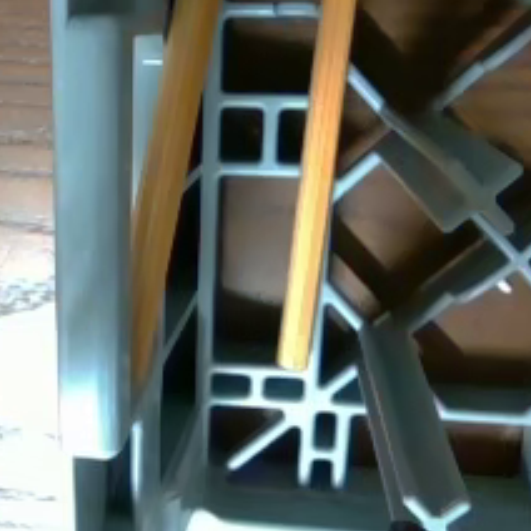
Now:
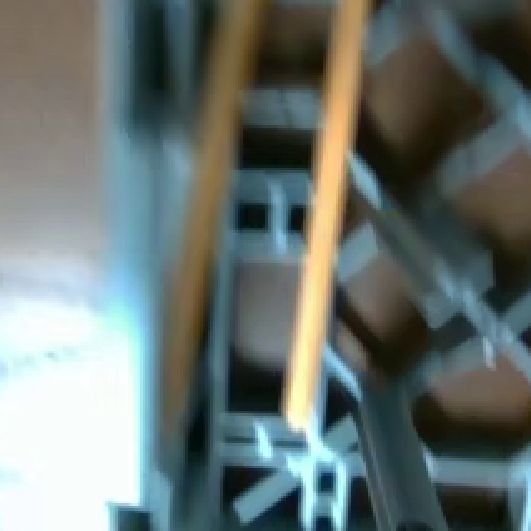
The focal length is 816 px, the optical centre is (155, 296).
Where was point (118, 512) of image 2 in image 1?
[86, 467]
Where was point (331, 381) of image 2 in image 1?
[330, 317]
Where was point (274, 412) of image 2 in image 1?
[267, 352]
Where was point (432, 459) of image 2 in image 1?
[441, 402]
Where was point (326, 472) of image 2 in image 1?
[325, 414]
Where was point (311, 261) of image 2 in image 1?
[307, 186]
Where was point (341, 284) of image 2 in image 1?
[340, 207]
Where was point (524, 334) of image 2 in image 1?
out of view
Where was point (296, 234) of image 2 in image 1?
[291, 154]
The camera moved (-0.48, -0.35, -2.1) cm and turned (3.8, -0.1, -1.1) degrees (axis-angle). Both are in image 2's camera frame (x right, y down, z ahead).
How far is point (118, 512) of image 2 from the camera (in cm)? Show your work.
Match in image 1: (86, 467)
Lens distortion: small
Without the rotation = (86, 467) rotated by (-3.8, 0.1, 1.1) degrees = (82, 523)
Disparity in x = 82 - 118 = -36 px
Pixels from centre = 82 - 155 = -73 px
Depth = (focal length * move right - pixels from centre * move ahead) / disparity = (816 * (-0.48) - (-73) * (-2.1)) / (-36) = (-391.68 - 153.3) / (-36) = -544.98 / (-36) = 15.1 cm
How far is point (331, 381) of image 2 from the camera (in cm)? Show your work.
Match in image 1: (330, 317)
Lens distortion: small
Without the rotation = (330, 317) rotated by (-3.8, 0.1, 1.1) degrees = (331, 375)
Disparity in y = 375 - 381 = -6 px, too small to triangulate
Depth by eye ≈ 22.7 cm
